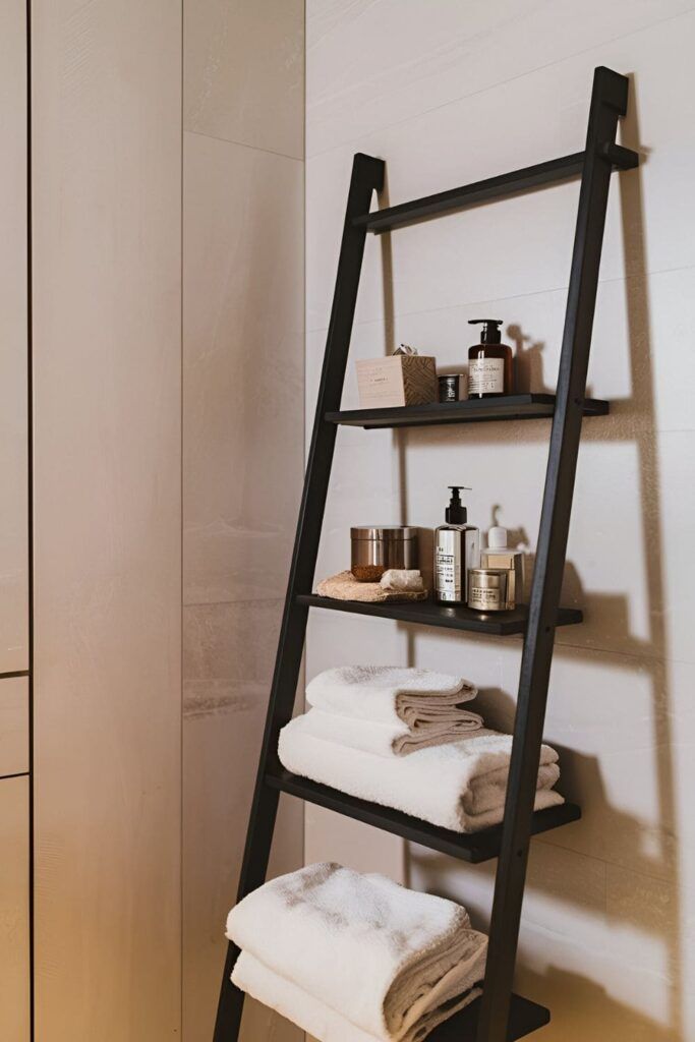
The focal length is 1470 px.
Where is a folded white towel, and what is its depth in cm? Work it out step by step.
Pixel: (422, 776)
Endpoints: (280, 757), (562, 797)
Span in the image = √((562 - 280)² + (797 - 757)²) = 285 px
Actual span ≈ 39.0 cm
Distance = focal length · actual span / span in the image = 1470 · 39.0 / 285 = 201.2 cm
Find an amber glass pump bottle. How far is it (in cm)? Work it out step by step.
Pixel: (489, 362)
Endpoints: (488, 319), (489, 397)
Span in the image = √((489 - 488)² + (397 - 319)²) = 78 px
Actual span ≈ 11.1 cm
Distance = focal length · actual span / span in the image = 1470 · 11.1 / 78 = 209.2 cm
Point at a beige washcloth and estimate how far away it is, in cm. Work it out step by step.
Pixel: (363, 591)
Endpoints: (316, 586), (425, 598)
Span in the image = √((425 - 316)² + (598 - 586)²) = 110 px
Actual span ≈ 16.2 cm
Distance = focal length · actual span / span in the image = 1470 · 16.2 / 110 = 216.5 cm
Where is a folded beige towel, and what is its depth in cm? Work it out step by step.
Pixel: (390, 707)
Endpoints: (308, 703), (481, 718)
Span in the image = √((481 - 308)² + (718 - 703)²) = 174 px
Actual span ≈ 24.7 cm
Distance = focal length · actual span / span in the image = 1470 · 24.7 / 174 = 208.7 cm
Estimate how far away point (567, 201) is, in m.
2.097
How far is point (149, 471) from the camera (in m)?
2.358
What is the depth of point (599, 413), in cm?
201.7
